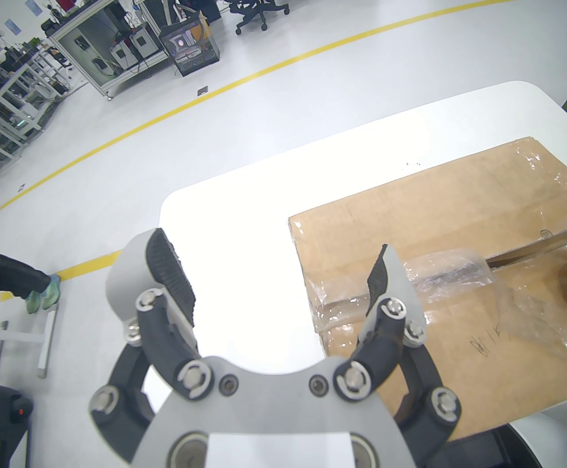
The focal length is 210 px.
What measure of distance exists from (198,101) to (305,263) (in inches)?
90.10

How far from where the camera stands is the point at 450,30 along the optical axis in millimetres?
1461

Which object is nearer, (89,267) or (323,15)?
(89,267)

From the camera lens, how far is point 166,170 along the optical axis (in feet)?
5.472

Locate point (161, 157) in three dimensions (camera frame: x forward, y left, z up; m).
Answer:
(1.754, 0.969, 0.660)

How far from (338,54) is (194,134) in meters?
1.371

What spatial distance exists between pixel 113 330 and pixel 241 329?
1263 mm

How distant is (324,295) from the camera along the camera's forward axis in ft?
0.706

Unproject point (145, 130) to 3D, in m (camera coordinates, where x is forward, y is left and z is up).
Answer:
(2.016, 1.285, 1.033)

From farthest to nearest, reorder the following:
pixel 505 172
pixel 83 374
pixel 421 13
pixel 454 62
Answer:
pixel 421 13, pixel 454 62, pixel 83 374, pixel 505 172

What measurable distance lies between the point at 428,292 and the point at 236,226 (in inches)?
15.26

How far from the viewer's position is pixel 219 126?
1706 mm

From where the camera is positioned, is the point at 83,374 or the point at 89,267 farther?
the point at 89,267

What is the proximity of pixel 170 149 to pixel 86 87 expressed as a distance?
3.199 m

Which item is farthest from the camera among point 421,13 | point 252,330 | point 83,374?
point 421,13

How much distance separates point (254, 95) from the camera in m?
1.757

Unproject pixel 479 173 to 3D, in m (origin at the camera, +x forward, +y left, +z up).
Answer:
(0.223, -0.228, 0.071)

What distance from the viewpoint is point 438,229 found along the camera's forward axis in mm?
212

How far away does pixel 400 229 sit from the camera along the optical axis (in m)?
0.224

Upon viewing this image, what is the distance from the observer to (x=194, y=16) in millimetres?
1931

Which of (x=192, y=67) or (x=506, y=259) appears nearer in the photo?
(x=506, y=259)

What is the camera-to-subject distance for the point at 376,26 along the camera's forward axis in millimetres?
1708

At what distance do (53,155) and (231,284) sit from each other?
11.769ft
